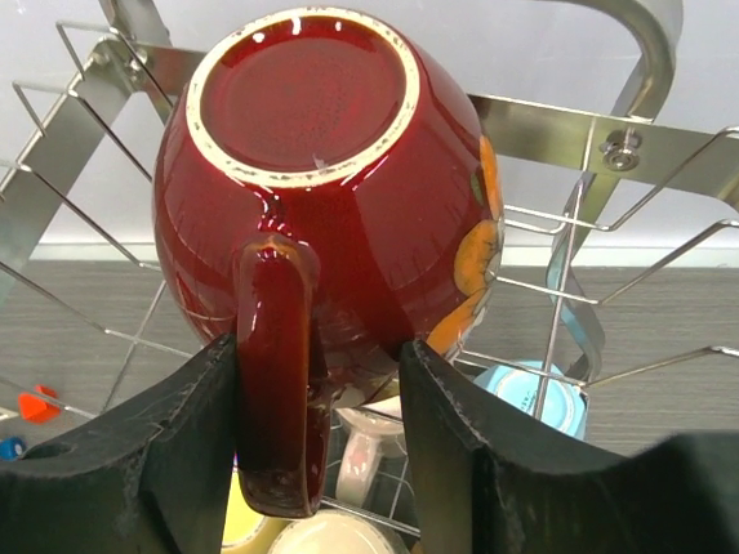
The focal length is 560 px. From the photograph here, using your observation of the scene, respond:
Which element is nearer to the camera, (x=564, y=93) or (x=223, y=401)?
(x=223, y=401)

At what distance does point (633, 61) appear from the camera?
37.9 cm

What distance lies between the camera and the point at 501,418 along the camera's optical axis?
91 millimetres

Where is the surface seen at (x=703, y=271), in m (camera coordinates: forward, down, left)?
(0.564, -0.005, -0.325)

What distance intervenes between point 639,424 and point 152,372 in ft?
1.49

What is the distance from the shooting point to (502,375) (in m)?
0.36

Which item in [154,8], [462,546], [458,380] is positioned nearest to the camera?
[462,546]

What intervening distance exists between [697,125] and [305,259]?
42.0 centimetres

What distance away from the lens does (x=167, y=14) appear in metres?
0.35

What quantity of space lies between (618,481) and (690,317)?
576mm

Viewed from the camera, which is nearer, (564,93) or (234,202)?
(234,202)

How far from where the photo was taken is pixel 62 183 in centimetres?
21.1

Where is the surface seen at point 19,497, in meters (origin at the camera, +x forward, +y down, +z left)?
(0.043, 0.018, 0.029)

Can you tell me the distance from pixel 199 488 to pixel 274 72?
0.10m

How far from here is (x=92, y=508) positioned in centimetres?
5.3

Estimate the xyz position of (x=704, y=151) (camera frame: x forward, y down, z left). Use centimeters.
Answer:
(18.1, -3.9, -10.5)

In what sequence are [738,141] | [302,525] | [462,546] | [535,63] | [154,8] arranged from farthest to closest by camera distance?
[535,63] > [302,525] > [154,8] > [738,141] > [462,546]

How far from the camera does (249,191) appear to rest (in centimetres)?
12.2

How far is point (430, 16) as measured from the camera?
0.35 metres

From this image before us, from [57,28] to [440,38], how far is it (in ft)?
0.82

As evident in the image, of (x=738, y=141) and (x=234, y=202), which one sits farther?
(x=738, y=141)

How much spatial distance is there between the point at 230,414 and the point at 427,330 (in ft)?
0.18

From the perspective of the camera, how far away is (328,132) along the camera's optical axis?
0.412 feet
